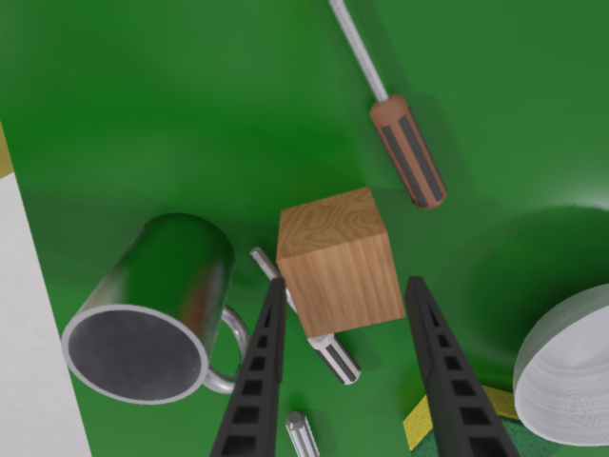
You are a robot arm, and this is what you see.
proximity winner pixel (402, 323) vs the screwdriver at (395, 125)	The screwdriver at (395, 125).
proximity winner pixel (62, 164) vs pixel (520, 34)	Pixel (520, 34).
camera depth of the block at (338, 264)	0.185 m.
depth of the mug at (167, 287)	0.174 m.
pixel (122, 407) depth estimate	0.328 m.
Euclidean distance the screwdriver at (395, 125) to the mug at (167, 287)	0.137 m.
pixel (284, 45) z distance from camera	0.187 m.
